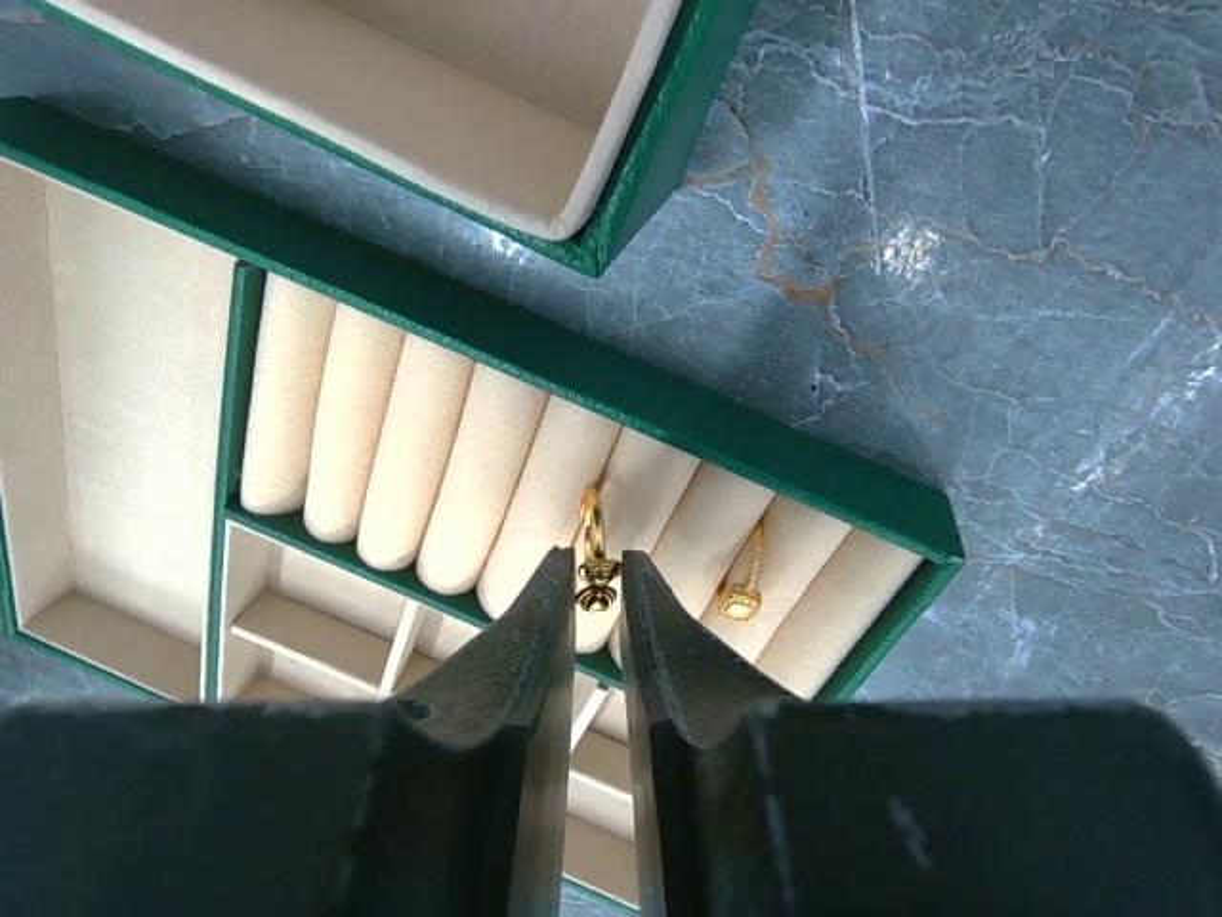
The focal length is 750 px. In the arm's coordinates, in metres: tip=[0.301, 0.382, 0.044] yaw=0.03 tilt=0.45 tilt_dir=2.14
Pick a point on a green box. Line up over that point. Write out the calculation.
Green box: pixel (707, 29)
Spot straight below the gripper: (597, 564)
Gap right in the picture: about 0.020 m
Gap up in the picture: about 0.091 m
Picture right, in the arm's axes = (cos(yaw), sin(yaw)) = (cos(0.03), sin(0.03)) = (1.000, 0.030)
Picture up, in the arm's axes = (-sin(yaw), cos(yaw)) = (-0.030, 1.000)
Move = gap right * picture right + gap up * picture up = 0.020 * (1.000, 0.030) + 0.091 * (-0.030, 1.000) = (0.017, 0.092) m
Target = tip + move = (0.301, 0.382) + (0.017, 0.092) = (0.318, 0.474) m
Length of the move = sqrt(0.017^2 + 0.092^2) = 0.094 m
Lined up to begin with (within 0.02 m)? 0.094 >= 0.02, so no
